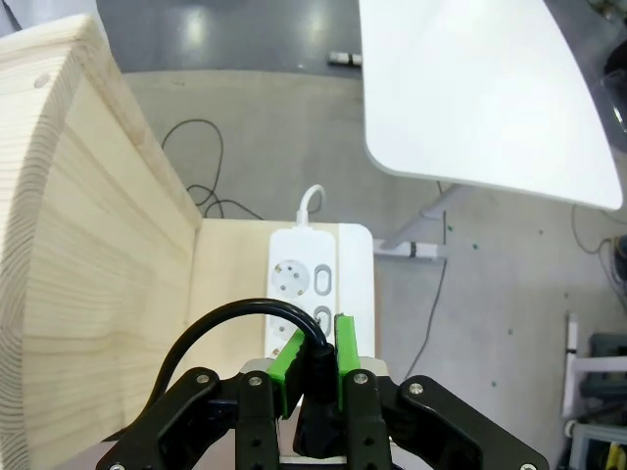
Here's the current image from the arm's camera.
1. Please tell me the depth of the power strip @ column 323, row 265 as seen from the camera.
The power strip @ column 323, row 265 sits about 0.360 m away.
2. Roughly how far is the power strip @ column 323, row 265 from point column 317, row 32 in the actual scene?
They're about 1.823 m apart.
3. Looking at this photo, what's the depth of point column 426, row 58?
That's 0.581 m.
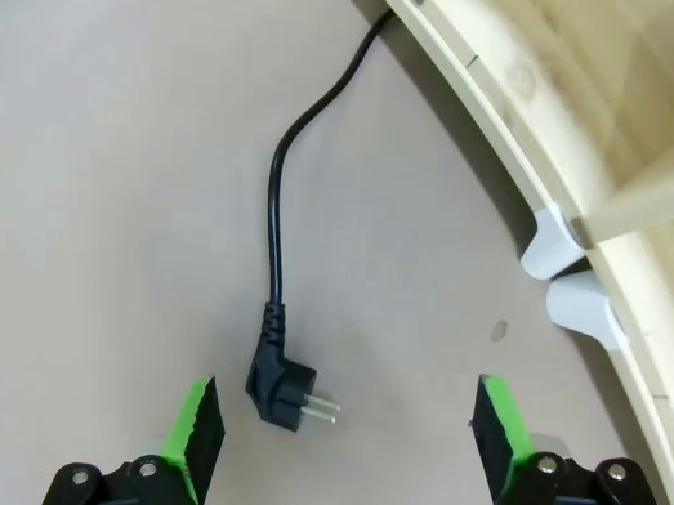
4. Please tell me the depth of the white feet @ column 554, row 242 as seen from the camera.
The white feet @ column 554, row 242 sits about 0.272 m away.
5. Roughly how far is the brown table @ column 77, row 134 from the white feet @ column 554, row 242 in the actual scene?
They're about 0.314 m apart.
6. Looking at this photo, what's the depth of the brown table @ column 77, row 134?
That's 0.266 m.
